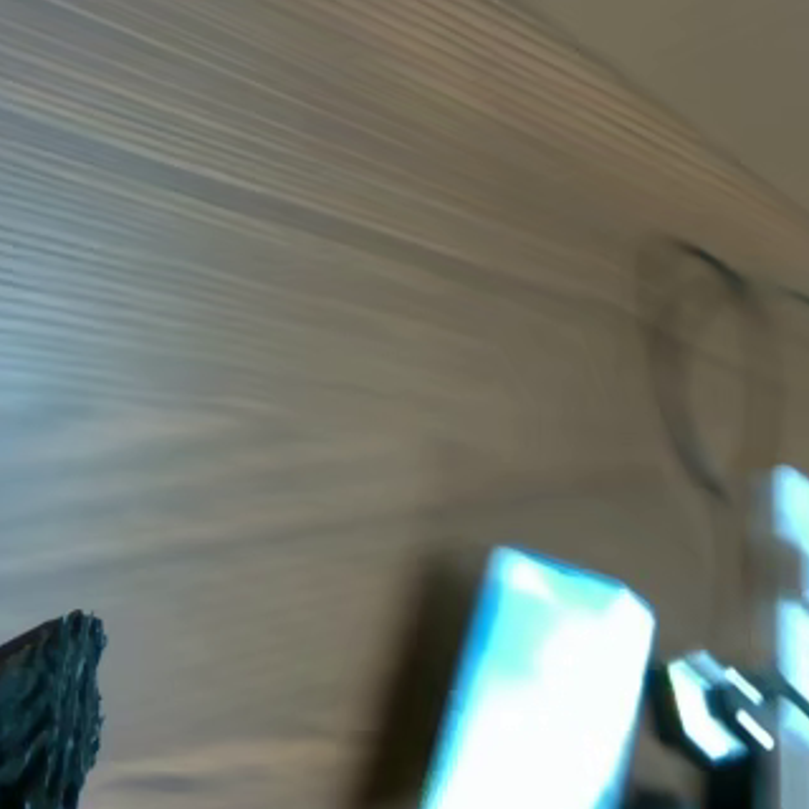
where's the phone from the tool tip, lateral vertical and depth Answer: Right: 0.017 m, down: 0.205 m, forward: 0.173 m.
